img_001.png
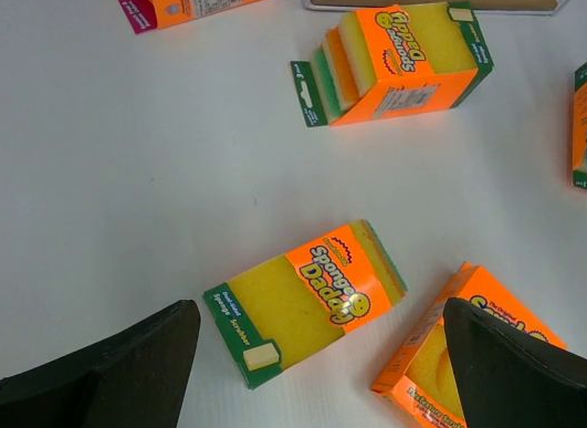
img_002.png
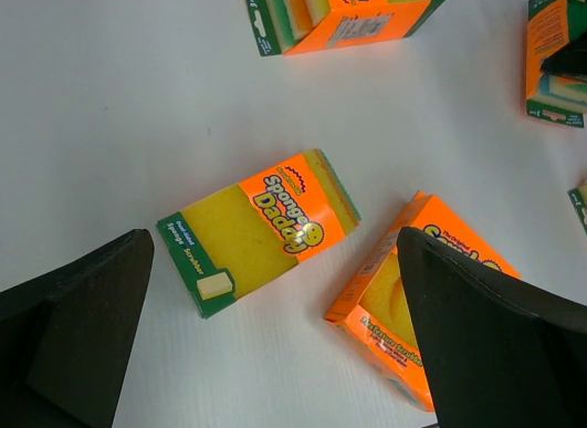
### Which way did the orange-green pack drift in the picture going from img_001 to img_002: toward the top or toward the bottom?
toward the top

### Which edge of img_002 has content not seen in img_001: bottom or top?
bottom

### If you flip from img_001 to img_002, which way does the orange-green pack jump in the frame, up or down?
up

